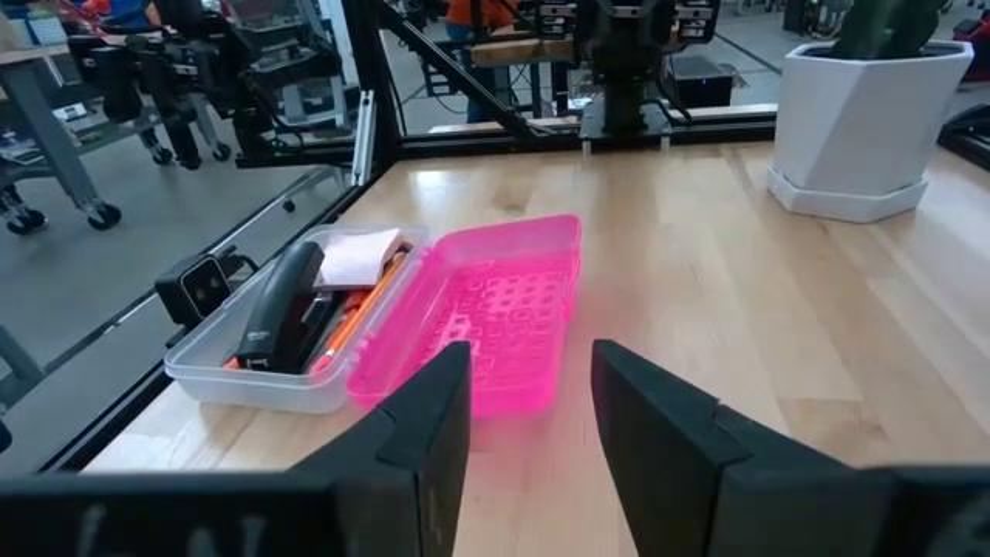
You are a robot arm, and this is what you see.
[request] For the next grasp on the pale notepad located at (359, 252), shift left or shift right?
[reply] Left
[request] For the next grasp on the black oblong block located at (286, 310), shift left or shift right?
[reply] Left
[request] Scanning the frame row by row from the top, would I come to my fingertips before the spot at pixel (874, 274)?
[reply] No
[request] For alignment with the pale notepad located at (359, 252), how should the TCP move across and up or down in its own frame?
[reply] 13.6 cm left and 8.1 cm down
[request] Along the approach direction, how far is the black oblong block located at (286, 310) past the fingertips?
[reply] 23.8 cm
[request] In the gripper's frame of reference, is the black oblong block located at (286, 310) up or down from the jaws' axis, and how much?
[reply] 9.3 cm down
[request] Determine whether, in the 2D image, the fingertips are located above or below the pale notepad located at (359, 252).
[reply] Below
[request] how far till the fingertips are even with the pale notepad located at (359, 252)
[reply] 34.0 cm
